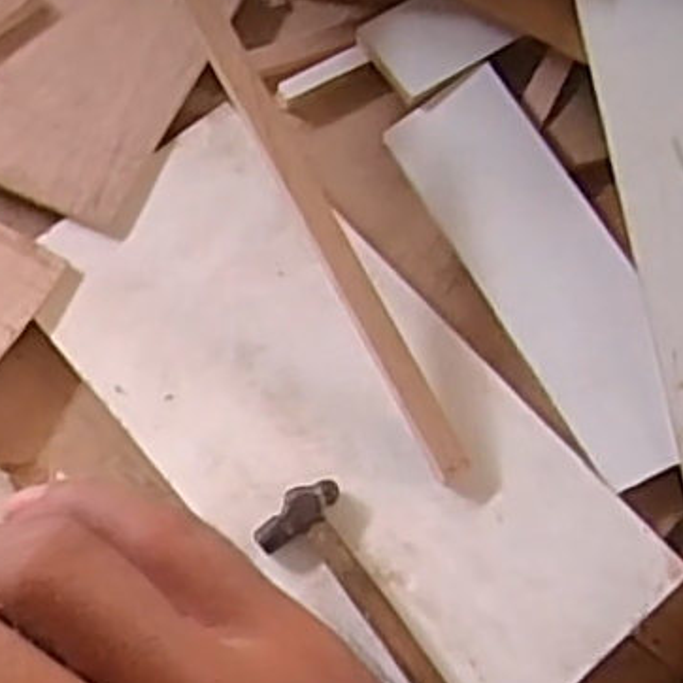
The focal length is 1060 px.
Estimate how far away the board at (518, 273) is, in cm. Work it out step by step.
Endpoints: (438, 94), (675, 465)
True span ≈ 31.7 cm
Apparent span = √((675 - 438)² + (465 - 94)²) = 440 px
Distance = focal length · true span / apparent span = 1060 · 31.7 / 440 = 76.4 cm
